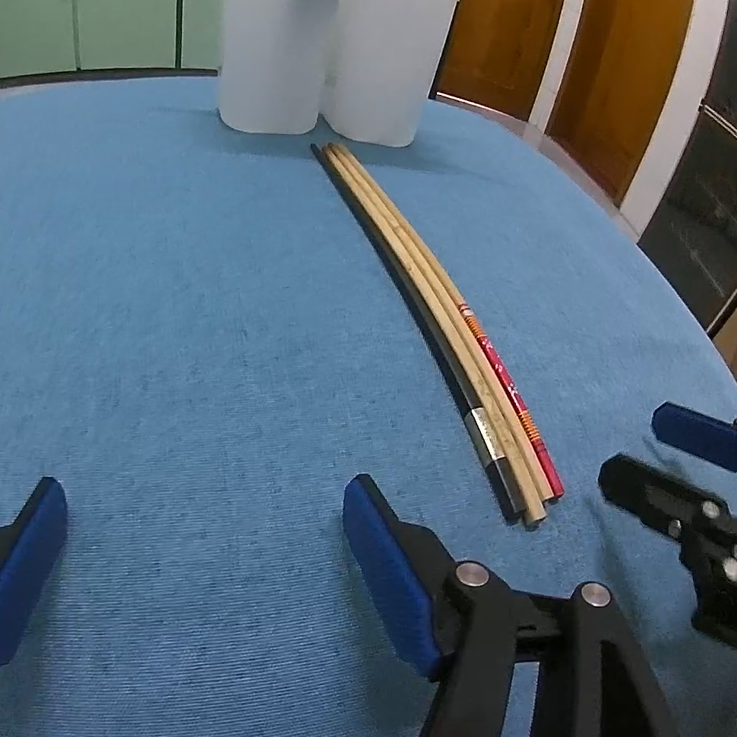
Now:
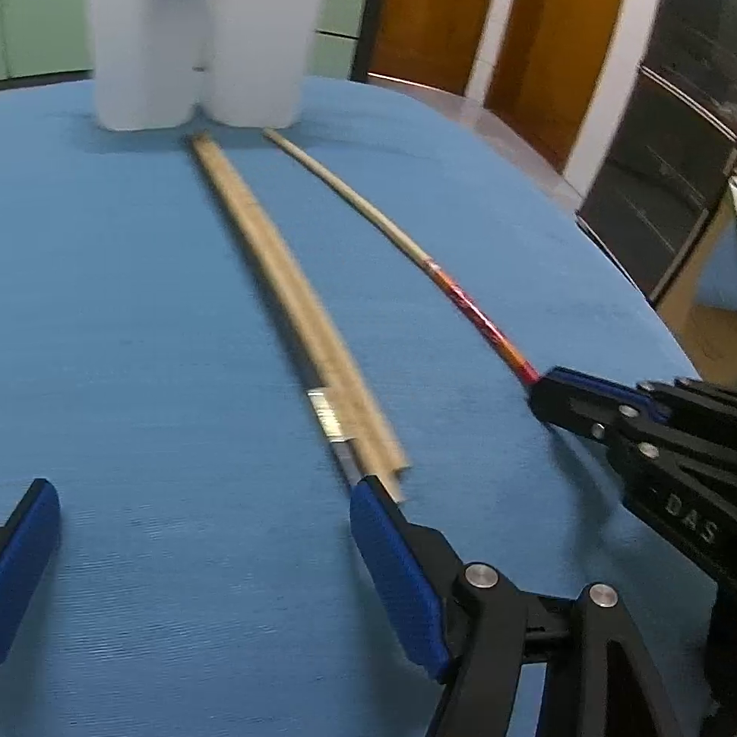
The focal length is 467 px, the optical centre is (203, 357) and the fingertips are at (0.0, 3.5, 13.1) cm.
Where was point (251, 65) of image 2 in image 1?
[375, 81]
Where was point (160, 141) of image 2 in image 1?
[286, 147]
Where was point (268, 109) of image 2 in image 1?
[388, 126]
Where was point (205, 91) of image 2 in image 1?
[328, 102]
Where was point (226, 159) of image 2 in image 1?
[367, 174]
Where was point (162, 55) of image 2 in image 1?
[295, 62]
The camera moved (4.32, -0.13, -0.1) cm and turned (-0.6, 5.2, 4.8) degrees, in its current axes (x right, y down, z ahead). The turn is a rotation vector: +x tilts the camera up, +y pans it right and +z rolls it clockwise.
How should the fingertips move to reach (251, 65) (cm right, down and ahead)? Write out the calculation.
Match in image 1: (375, 81)
Lens distortion: too large to triangulate
Depth ≈ 25.2 cm
Right of the camera ≈ 3.0 cm
Down from the camera ≈ -18.4 cm
From the fingertips = (right, down, depth) - fingertips = (3.0, -18.4, 25.2) - (0.0, 3.5, 13.1) = (3.0, -21.9, 12.1) cm
Would the fingertips close on that exact spot? no
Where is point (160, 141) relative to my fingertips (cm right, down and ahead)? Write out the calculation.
Match in image 1: (286, 147)
Lens distortion: too large to triangulate
Depth ≈ 27.1 cm
Right of the camera ≈ -2.7 cm
Down from the camera ≈ -13.6 cm
From the fingertips = (right, down, depth) - fingertips = (-2.7, -13.6, 27.1) - (0.0, 3.5, 13.1) = (-2.7, -17.1, 14.0) cm
Would the fingertips close on that exact spot? no
